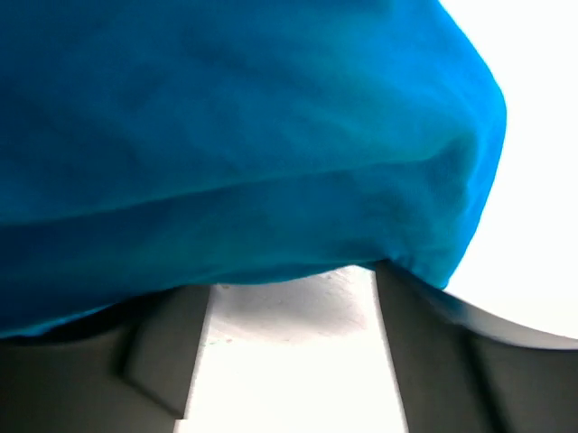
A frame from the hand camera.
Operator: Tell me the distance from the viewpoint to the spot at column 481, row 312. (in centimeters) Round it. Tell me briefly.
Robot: Somewhere near 9 centimetres.
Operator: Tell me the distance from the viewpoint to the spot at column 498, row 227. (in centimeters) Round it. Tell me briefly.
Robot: Somewhere near 18 centimetres.
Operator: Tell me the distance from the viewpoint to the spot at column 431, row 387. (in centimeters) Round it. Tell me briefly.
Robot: Somewhere near 9 centimetres.
